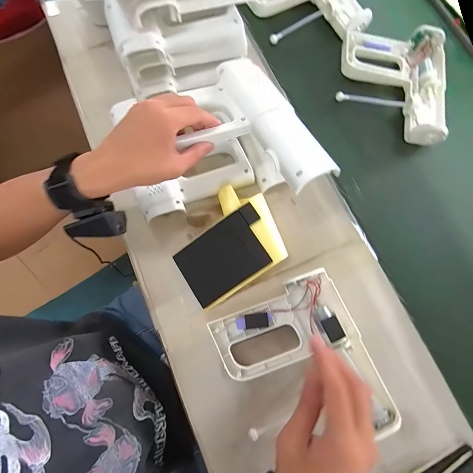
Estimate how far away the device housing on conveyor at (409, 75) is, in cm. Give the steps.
Endpoints: (424, 24), (424, 145)
Physical size: about 21.7 cm
Size in the image = 145 - 24 = 121 px
Focal length: about 280 px
Depth = focal length * physical size / size in the image = 280 * 21.7 / 121 = 50.2 cm
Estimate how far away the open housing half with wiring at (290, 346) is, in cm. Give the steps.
Endpoints: (297, 276), (378, 440)
Physical size: about 24.2 cm
Size in the image = sqrt((378 - 297)^2 + (440 - 276)^2) = 183 px
Depth = focal length * physical size / size in the image = 280 * 24.2 / 183 = 37.0 cm
